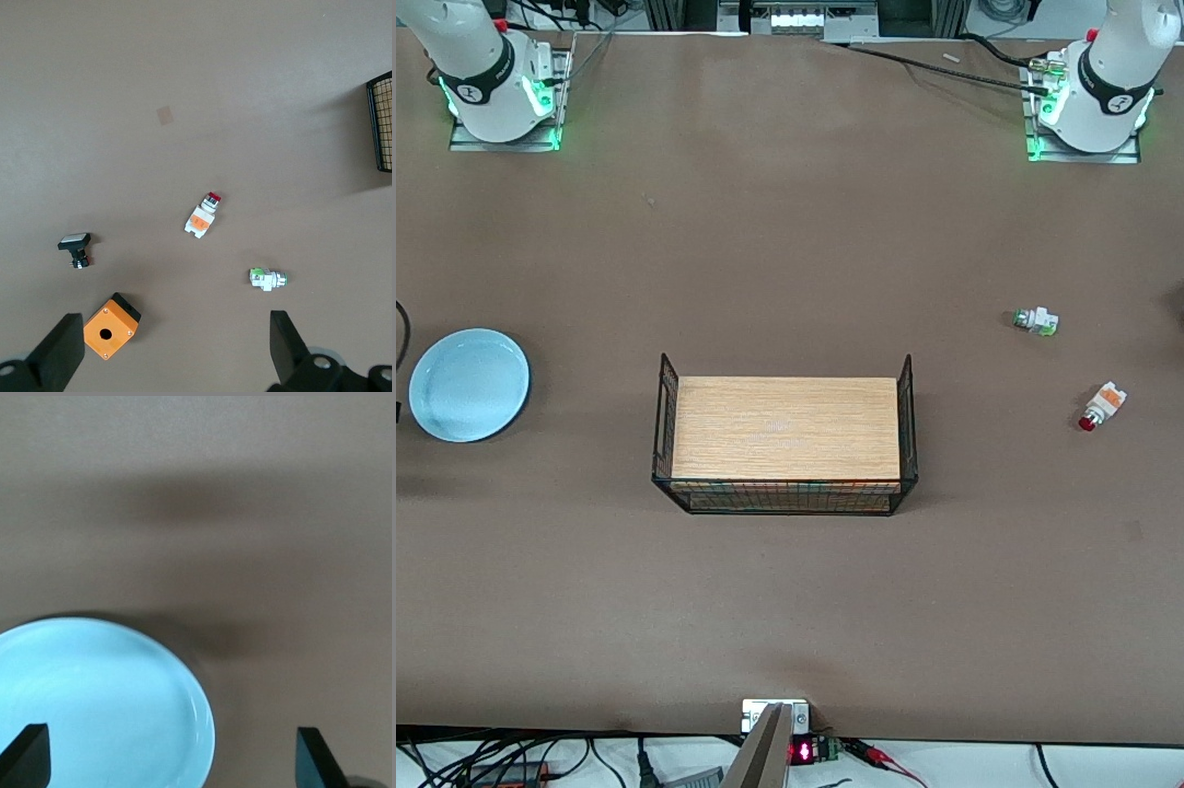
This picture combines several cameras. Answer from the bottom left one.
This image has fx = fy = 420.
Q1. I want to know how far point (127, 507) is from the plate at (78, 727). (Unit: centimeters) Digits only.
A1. 16.5

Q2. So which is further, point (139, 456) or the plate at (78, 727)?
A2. plate at (78, 727)

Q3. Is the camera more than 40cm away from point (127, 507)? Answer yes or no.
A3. No

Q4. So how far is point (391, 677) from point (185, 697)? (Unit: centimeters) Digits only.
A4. 15.3

